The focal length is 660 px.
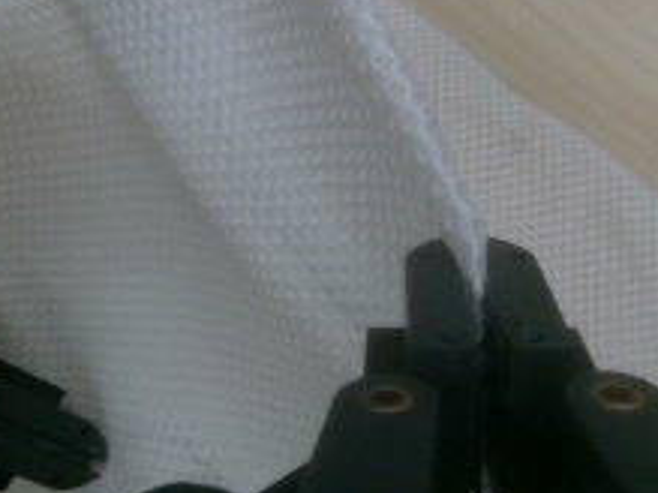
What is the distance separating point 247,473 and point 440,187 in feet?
0.379

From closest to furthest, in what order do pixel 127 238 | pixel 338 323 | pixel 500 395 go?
pixel 500 395, pixel 338 323, pixel 127 238

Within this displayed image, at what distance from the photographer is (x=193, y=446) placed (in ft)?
0.635

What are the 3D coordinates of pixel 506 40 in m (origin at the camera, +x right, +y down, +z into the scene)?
(0.068, -0.079, 0.245)

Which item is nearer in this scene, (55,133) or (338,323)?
(338,323)

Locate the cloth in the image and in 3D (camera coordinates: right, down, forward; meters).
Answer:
[220, 187], at (-0.026, -0.014, 0.163)

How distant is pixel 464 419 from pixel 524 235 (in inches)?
6.03

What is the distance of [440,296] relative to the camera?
0.287ft

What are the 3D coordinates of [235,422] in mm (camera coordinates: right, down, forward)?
(-26, 50, 188)

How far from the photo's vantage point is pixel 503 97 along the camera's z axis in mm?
237

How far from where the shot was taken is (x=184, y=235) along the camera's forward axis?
0.602 feet

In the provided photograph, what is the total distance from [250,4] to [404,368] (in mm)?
95

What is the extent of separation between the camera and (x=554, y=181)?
22.4cm

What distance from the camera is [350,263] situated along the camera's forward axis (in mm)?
141

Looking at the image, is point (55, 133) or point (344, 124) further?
point (55, 133)

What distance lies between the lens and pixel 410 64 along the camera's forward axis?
244 mm

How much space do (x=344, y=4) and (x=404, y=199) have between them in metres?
0.036

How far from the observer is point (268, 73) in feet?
0.475
